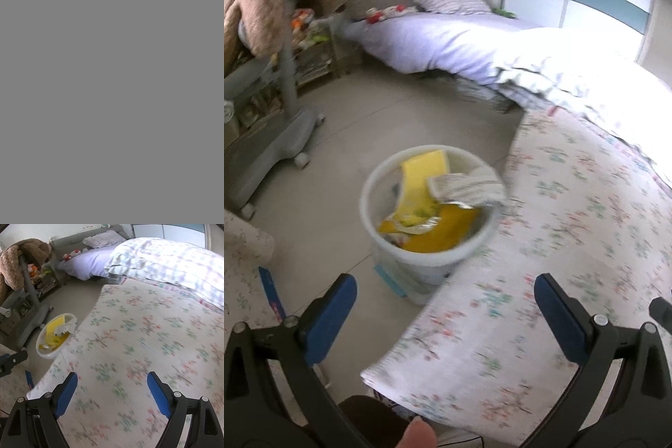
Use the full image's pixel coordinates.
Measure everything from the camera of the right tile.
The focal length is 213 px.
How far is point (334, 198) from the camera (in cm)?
62.2
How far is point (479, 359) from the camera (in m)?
0.165
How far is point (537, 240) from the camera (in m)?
0.230
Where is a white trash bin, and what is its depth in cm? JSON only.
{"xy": [368, 193], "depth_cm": 27.1}
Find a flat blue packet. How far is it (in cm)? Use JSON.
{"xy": [270, 293], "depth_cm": 41.4}
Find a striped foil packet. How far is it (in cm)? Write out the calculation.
Location: (471, 186)
Edge pixels: (430, 194), (503, 183)
Span in the image = sqrt((503 - 430)^2 + (194 - 183)^2) = 74 px
True span ≈ 9.4 cm
Distance = focal length * true span / span in the image = 213 * 9.4 / 74 = 27.1 cm
